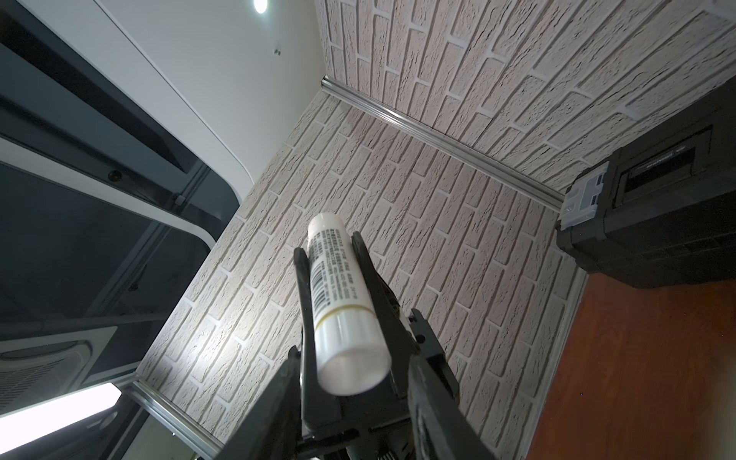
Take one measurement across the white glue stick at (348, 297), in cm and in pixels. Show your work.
True size ≈ 8.3 cm
Endpoints: (343, 223), (356, 394)
Apparent size = √((356 - 343)² + (394 - 223)²) = 171 px
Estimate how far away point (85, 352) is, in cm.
184.1
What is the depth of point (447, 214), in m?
0.816
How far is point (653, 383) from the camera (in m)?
0.423
